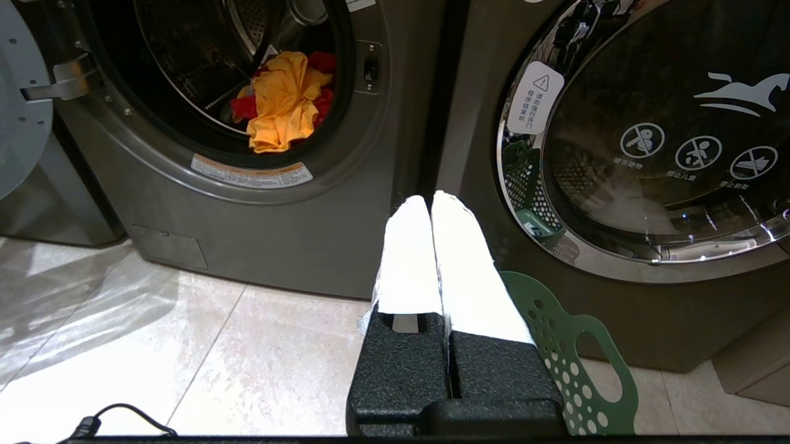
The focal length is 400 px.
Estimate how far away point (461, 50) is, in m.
0.542
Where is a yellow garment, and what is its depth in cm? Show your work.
Location: (286, 85)
Edge pixels: (267, 152), (301, 52)
Size in the image = sqrt((301 - 267)**2 + (152 - 52)**2) = 106 px
Actual size ~ 20.1 cm
Distance from the camera = focal length * actual size / size in the image = 400 * 20.1 / 106 = 75.8 cm
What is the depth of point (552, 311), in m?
0.657
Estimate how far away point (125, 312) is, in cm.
90.7
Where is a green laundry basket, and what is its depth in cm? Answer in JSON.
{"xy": [596, 417], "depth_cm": 56.8}
